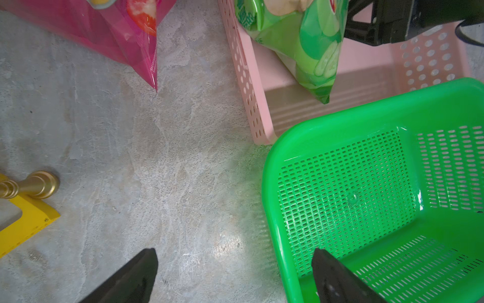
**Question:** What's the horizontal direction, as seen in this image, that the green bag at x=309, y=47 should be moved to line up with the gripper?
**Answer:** left

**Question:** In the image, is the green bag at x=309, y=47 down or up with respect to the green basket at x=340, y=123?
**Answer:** up

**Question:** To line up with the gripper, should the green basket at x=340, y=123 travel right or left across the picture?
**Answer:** left

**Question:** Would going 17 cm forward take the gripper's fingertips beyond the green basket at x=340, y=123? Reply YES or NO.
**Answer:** YES

